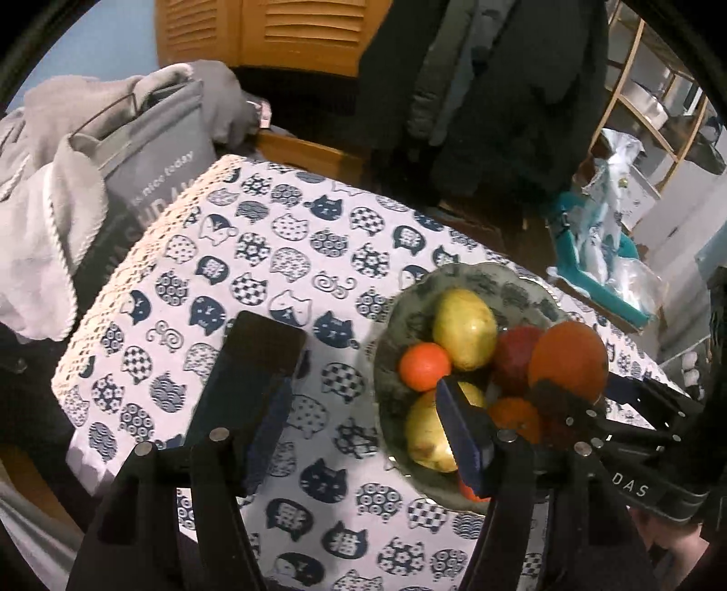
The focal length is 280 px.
Looking at this photo, what's the depth of the point at <375, 378>? Give it in cm. Roughly is fine. Number only. 22
How far from the point at <353, 217> is the dark phone at <255, 364>? Give it in cm. Roughly is fine. Number only. 20
Would you say the cat-print tablecloth at <291, 237> or the dark phone at <255, 364> is farther from the camera? cat-print tablecloth
